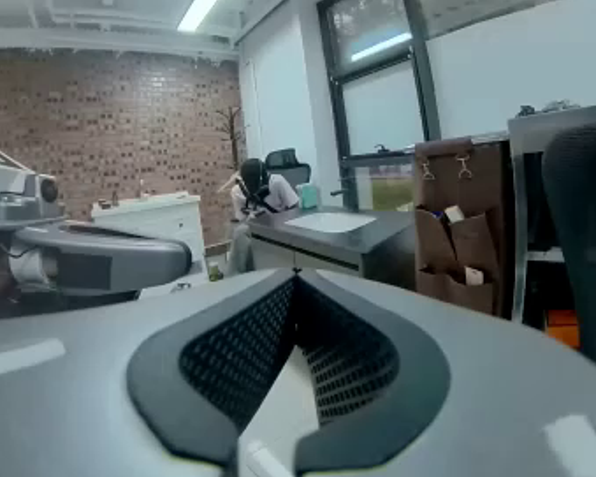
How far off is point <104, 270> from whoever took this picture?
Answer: Around 13.8 centimeters.
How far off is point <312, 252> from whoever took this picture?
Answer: Around 110.7 centimeters.
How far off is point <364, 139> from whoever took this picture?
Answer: Around 220.4 centimeters.
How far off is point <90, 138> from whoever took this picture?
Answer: Around 217.0 centimeters.
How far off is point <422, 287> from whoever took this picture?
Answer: Around 80.7 centimeters.
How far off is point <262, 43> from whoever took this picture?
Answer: Around 240.4 centimeters.
